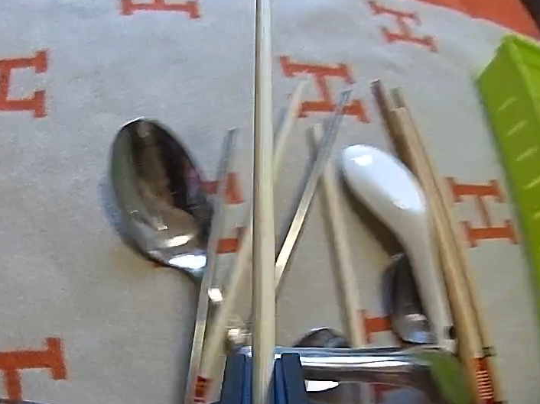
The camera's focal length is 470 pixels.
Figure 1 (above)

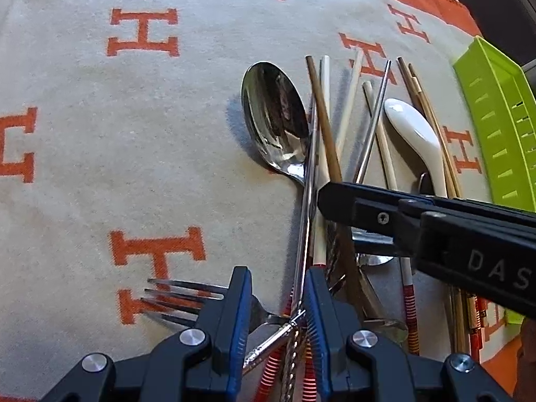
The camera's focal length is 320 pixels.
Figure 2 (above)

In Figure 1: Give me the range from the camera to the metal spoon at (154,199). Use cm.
~19.2 cm.
